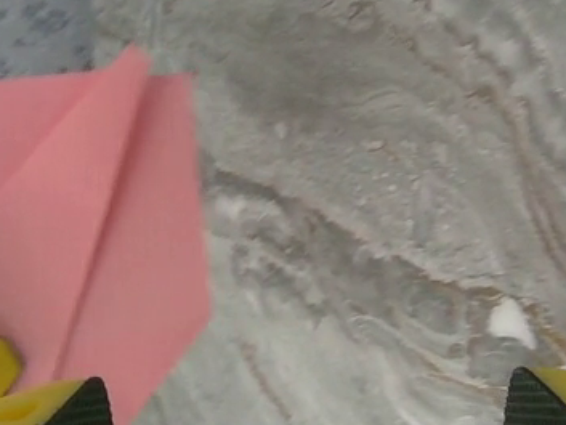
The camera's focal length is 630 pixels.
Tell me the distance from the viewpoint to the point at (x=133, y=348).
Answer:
Approximately 9.4 inches.
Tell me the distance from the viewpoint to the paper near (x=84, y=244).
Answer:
Approximately 9.0 inches.
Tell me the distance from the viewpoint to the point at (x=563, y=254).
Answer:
Approximately 8.8 inches.
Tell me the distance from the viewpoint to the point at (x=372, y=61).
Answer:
Approximately 11.8 inches.
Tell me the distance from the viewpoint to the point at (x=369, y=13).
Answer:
Approximately 11.7 inches.
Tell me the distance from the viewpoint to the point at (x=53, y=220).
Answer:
Approximately 9.0 inches.
